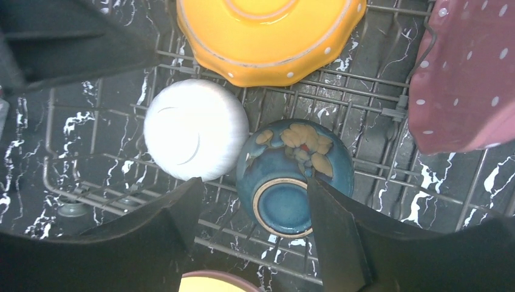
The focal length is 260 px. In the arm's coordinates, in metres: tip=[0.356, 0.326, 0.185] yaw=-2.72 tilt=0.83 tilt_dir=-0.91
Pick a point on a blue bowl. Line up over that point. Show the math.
Blue bowl: pixel (294, 151)
Where the gripper would land: (276, 164)
Offset right in the image: about 0.014 m
Offset up in the image: about 0.011 m
Image right, in the arm's axes = (cos(yaw), sin(yaw)) = (cos(-2.72), sin(-2.72)) = (-0.912, -0.409)
Image up, in the arm's axes = (-sin(yaw), cos(yaw)) = (0.409, -0.912)
Move = offset right * image right + offset up * image up = 0.014 * (-0.912, -0.409) + 0.011 * (0.409, -0.912) = (-0.008, -0.016) m
Goal = tip + move = (0.356, 0.326) + (-0.008, -0.016) = (0.348, 0.310) m
Length of the move = sqrt((-0.008)^2 + (-0.016)^2) = 0.018 m
Lined up to begin with (within 0.02 m)? 0.018 < 0.02, so yes
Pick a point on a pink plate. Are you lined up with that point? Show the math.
Pink plate: pixel (462, 87)
Where the gripper would land: (276, 164)
Offset right in the image: about 0.137 m
Offset up in the image: about 0.060 m
Image right, in the arm's axes = (cos(yaw), sin(yaw)) = (cos(-2.72), sin(-2.72)) = (-0.912, -0.409)
Image up, in the arm's axes = (-sin(yaw), cos(yaw)) = (0.409, -0.912)
Move = offset right * image right + offset up * image up = 0.137 * (-0.912, -0.409) + 0.060 * (0.409, -0.912) = (-0.100, -0.111) m
Goal = tip + move = (0.356, 0.326) + (-0.100, -0.111) = (0.256, 0.215) m
Length of the move = sqrt((-0.100)^2 + (-0.111)^2) = 0.149 m
Lined up (within 0.02 m)? 0.149 >= 0.02, so no
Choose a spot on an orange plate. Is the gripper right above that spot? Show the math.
Orange plate: pixel (263, 42)
Where the gripper would land: (276, 164)
Offset right in the image: about -0.016 m
Offset up in the image: about 0.110 m
Image right, in the arm's axes = (cos(yaw), sin(yaw)) = (cos(-2.72), sin(-2.72)) = (-0.912, -0.409)
Image up, in the arm's axes = (-sin(yaw), cos(yaw)) = (0.409, -0.912)
Move = offset right * image right + offset up * image up = -0.016 * (-0.912, -0.409) + 0.110 * (0.409, -0.912) = (0.060, -0.094) m
Goal = tip + move = (0.356, 0.326) + (0.060, -0.094) = (0.416, 0.232) m
Length of the move = sqrt(0.060^2 + (-0.094)^2) = 0.112 m
Lined up (within 0.02 m)? 0.112 >= 0.02, so no
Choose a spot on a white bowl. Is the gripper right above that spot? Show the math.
White bowl: pixel (195, 131)
Where the gripper would land: (276, 164)
Offset right in the image: about -0.078 m
Offset up in the image: about 0.028 m
Image right, in the arm's axes = (cos(yaw), sin(yaw)) = (cos(-2.72), sin(-2.72)) = (-0.912, -0.409)
Image up, in the arm's axes = (-sin(yaw), cos(yaw)) = (0.409, -0.912)
Move = offset right * image right + offset up * image up = -0.078 * (-0.912, -0.409) + 0.028 * (0.409, -0.912) = (0.083, 0.006) m
Goal = tip + move = (0.356, 0.326) + (0.083, 0.006) = (0.439, 0.332) m
Length of the move = sqrt(0.083^2 + 0.006^2) = 0.083 m
Lined up (within 0.02 m)? 0.083 >= 0.02, so no
